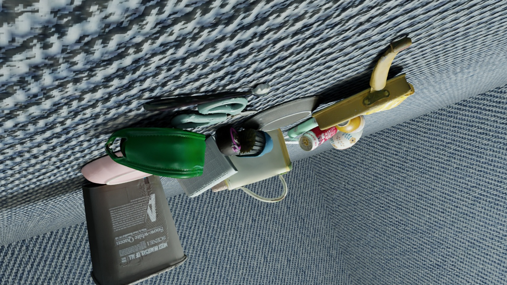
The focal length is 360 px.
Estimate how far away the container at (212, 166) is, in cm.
77.5
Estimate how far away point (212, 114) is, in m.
0.555
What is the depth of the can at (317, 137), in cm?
105.6
